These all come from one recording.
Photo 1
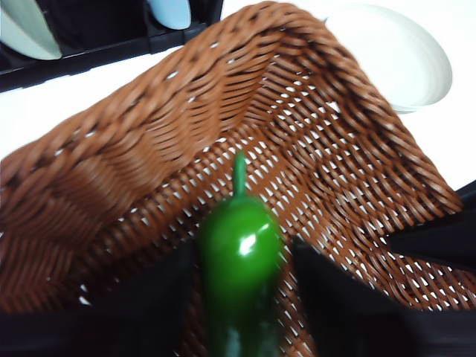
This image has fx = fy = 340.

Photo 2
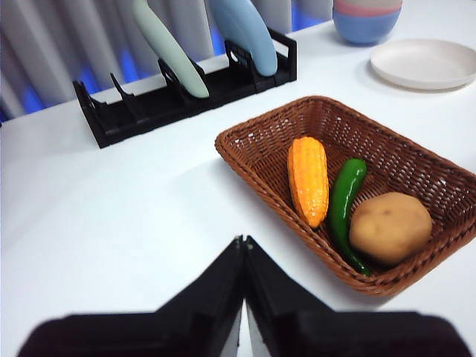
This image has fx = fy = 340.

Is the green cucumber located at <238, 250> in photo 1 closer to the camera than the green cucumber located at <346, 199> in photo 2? yes
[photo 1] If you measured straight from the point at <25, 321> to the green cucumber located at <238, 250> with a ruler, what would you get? 7.1 cm
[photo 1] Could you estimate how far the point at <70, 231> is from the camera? 19.9 cm
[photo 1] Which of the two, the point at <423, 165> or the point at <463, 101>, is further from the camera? the point at <463, 101>
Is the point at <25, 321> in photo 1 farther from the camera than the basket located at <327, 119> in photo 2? no
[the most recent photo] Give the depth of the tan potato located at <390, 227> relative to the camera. 30.9 cm
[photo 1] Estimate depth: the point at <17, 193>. 14.3 cm
